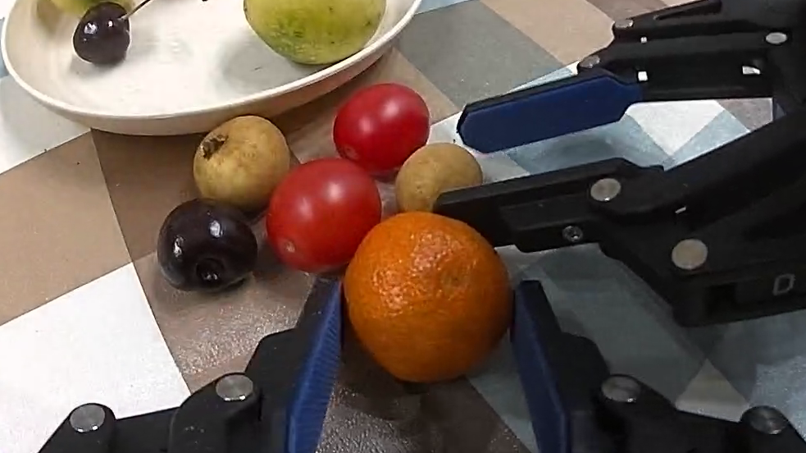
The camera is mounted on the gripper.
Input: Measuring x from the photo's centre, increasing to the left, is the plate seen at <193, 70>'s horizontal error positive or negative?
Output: positive
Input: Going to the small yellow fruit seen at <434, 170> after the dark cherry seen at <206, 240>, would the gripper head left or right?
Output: right
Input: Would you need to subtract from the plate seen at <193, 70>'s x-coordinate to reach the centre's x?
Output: no
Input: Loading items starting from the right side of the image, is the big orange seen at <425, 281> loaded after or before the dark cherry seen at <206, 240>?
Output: before
